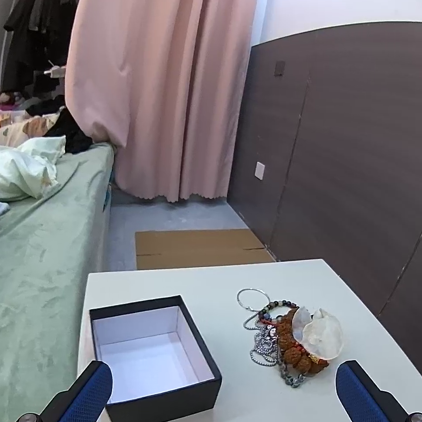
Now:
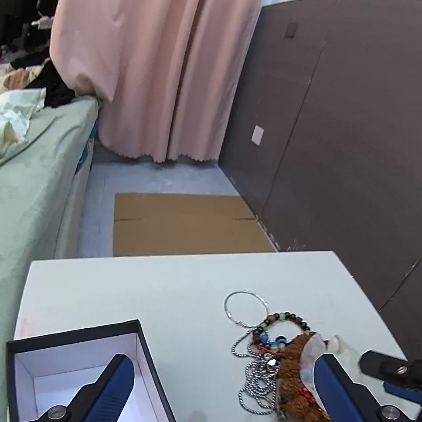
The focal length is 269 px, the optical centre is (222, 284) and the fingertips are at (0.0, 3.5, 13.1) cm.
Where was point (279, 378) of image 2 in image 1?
[278, 339]
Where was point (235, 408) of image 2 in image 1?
[248, 362]
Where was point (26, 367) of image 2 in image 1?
[97, 334]
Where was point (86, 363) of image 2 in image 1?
[139, 333]
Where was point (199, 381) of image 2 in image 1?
[221, 345]
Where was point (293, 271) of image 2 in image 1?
[287, 273]
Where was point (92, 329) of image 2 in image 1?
[148, 302]
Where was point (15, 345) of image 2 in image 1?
[94, 312]
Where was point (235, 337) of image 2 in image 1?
[246, 317]
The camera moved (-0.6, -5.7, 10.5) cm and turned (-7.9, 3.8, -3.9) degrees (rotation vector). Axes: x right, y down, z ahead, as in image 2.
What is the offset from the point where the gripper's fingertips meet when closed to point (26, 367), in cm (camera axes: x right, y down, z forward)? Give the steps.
Match in image 1: (97, 334)
Lens distortion: too large to triangulate
Estimated depth ≈ 16.2 cm
Right of the camera ≈ -15.3 cm
Down from the camera ≈ 6.5 cm
From the fingertips = (right, down, depth) − fingertips = (-15.3, 6.5, 16.2) − (0.0, 3.5, 13.1) = (-15.3, 3.0, 3.1) cm
Would closing now pinch that exact spot? no
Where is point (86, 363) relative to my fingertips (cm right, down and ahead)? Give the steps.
Match in image 1: (139, 333)
Lens distortion: too large to triangulate
Estimated depth ≈ 19.0 cm
Right of the camera ≈ -11.0 cm
Down from the camera ≈ 6.4 cm
From the fingertips = (right, down, depth) − fingertips = (-11.0, 6.4, 19.0) − (0.0, 3.5, 13.1) = (-11.0, 2.9, 5.9) cm
Would closing now pinch that exact spot? no
